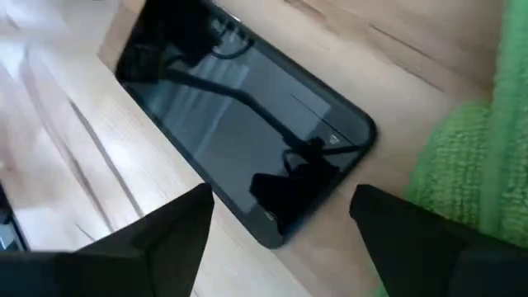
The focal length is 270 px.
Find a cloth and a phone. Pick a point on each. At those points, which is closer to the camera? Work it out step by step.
Cloth: pixel (470, 165), depth ≈ 8.4 cm
Phone: pixel (247, 124), depth ≈ 13.1 cm
Comparison: 8.4 < 13.1
Closer to the camera: cloth
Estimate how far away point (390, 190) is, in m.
0.103
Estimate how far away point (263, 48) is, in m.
0.127
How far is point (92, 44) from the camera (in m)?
0.195
